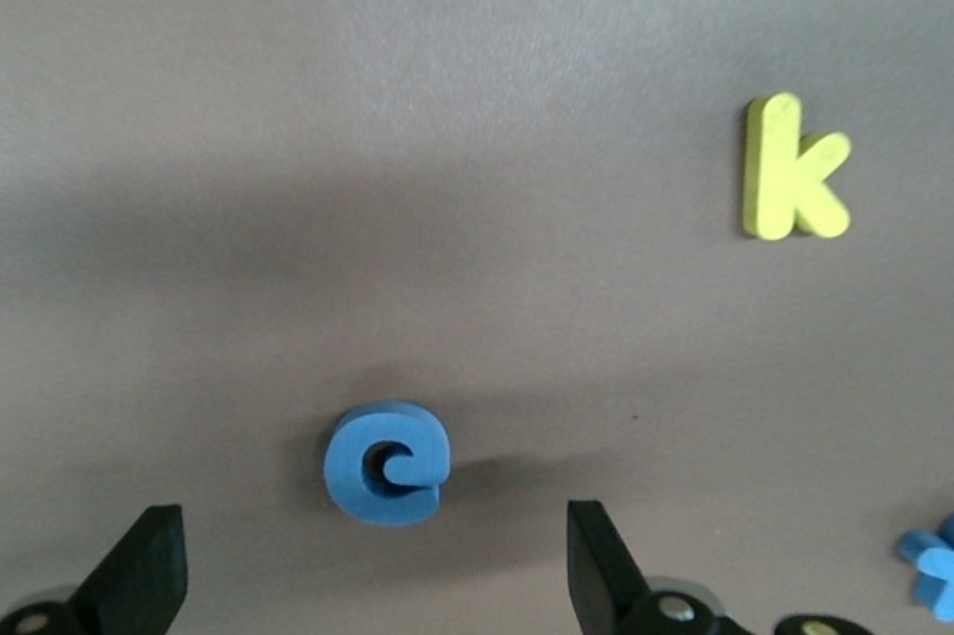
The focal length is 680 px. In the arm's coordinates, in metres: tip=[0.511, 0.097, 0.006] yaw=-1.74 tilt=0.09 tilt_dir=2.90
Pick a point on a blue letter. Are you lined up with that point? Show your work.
Blue letter: pixel (387, 463)
Where the gripper would land: (376, 506)
Error right in the image ≈ 0.002 m
Error up in the image ≈ 0.012 m
Image right, in the arm's axes = (cos(yaw), sin(yaw)) = (cos(-1.74), sin(-1.74)) = (-0.168, -0.986)
Image up, in the arm's axes = (-sin(yaw), cos(yaw)) = (0.986, -0.168)
Move = error right × image right + error up × image up = 0.002 × (-0.168, -0.986) + 0.012 × (0.986, -0.168) = (0.011, -0.004) m
New position = tip + move = (0.511, 0.097) + (0.011, -0.004) = (0.522, 0.093) m
Length of the move = √(0.011² + (-0.004)²) = 0.012 m
Lined up (within 0.02 m)? 0.012 < 0.02, so yes
